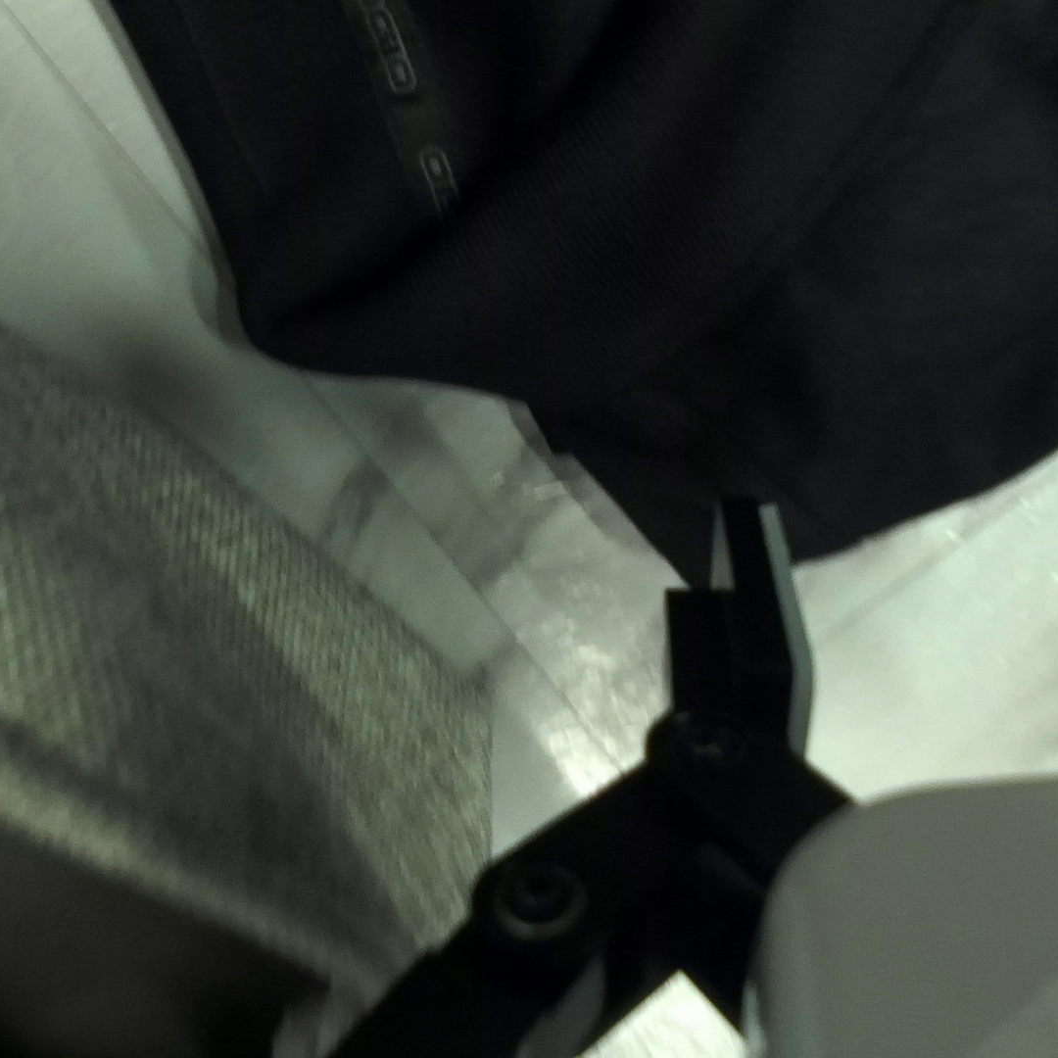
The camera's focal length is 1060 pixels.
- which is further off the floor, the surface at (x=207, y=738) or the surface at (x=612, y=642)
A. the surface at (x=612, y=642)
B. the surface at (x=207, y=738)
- B
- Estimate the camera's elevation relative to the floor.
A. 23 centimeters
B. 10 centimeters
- A
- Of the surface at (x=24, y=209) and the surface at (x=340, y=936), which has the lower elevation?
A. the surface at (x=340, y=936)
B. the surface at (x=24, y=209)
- B
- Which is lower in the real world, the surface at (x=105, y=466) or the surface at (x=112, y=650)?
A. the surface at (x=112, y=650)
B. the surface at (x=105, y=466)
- B
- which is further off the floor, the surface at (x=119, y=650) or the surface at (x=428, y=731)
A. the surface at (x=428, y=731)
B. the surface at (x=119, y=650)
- B
